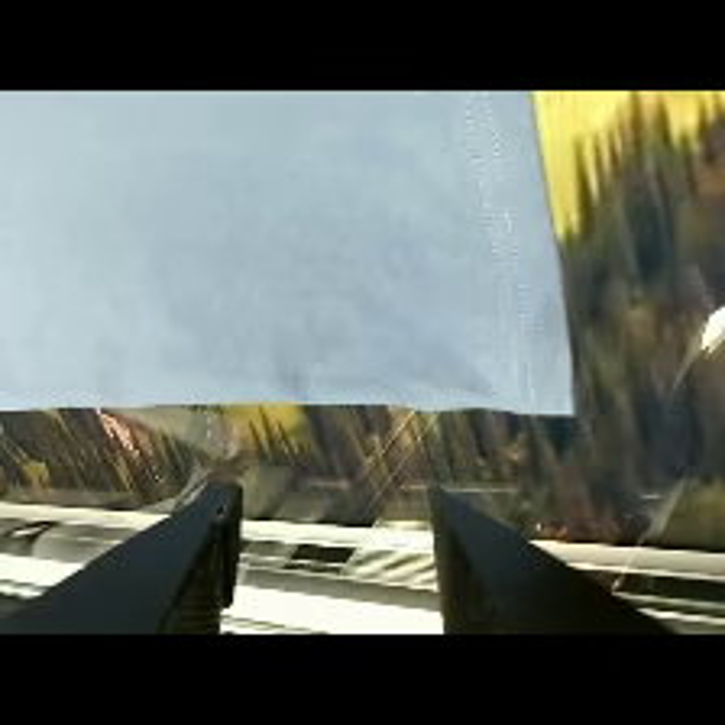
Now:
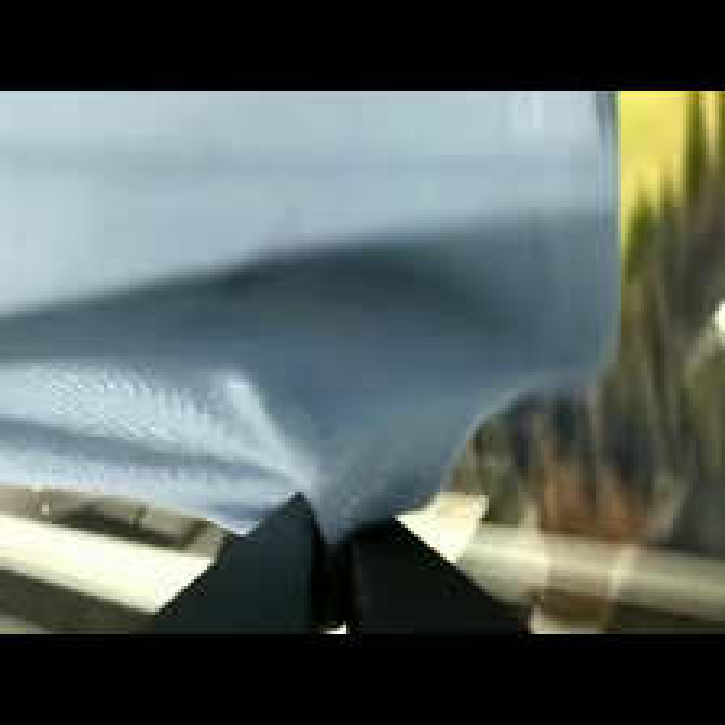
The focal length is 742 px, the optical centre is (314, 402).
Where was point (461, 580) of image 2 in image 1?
on the gripper
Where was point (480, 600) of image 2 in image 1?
on the gripper
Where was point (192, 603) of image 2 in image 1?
on the gripper
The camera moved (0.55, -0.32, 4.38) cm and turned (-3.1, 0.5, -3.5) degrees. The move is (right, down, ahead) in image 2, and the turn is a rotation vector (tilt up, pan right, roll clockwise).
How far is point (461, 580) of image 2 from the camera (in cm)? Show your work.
Match in image 1: it moves with the camera, so can't triangulate
Estimated depth ≈ 14.2 cm
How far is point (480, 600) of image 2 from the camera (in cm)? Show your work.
Match in image 1: it moves with the camera, so can't triangulate
Estimated depth ≈ 13.4 cm
